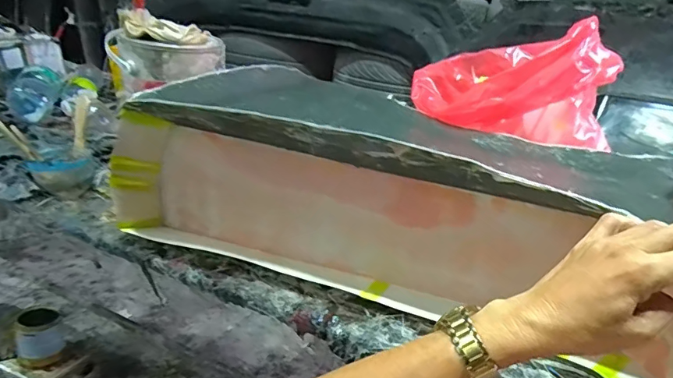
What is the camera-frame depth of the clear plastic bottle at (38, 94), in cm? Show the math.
Opposite edges: (48, 68), (21, 120)
Actual size across the view ≈ 12.6 cm
Size in pixels = √((48 − 21)² + (120 − 68)²) = 59 px
Focal length ≈ 460 px
Distance = focal length × actual size ÷ size in pixels = 460 × 12.6 ÷ 59 = 98.2 cm
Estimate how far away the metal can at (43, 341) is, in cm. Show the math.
Opposite edges: (39, 307), (39, 369)
Actual size across the view ≈ 15.9 cm
Size in pixels = 369 − 307 = 62 px
Distance = focal length × actual size ÷ size in pixels = 460 × 15.9 ÷ 62 = 118.0 cm
